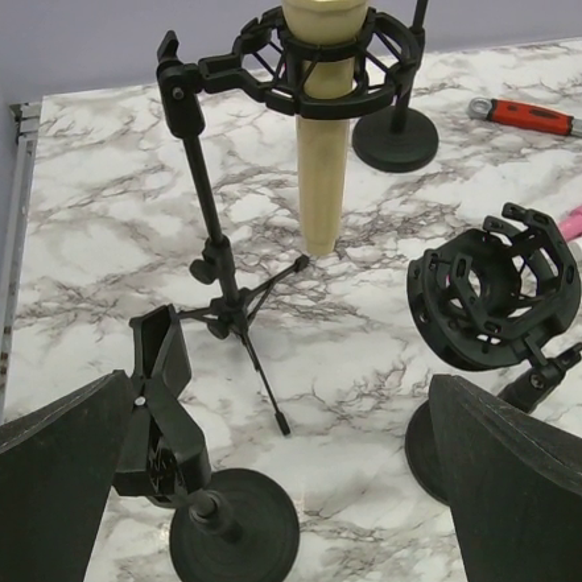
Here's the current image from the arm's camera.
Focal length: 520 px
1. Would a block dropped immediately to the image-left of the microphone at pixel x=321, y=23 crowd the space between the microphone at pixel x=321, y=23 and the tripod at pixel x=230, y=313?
Yes
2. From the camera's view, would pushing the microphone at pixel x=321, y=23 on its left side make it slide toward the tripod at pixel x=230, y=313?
No
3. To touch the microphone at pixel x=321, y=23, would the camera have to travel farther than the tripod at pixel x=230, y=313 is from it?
No
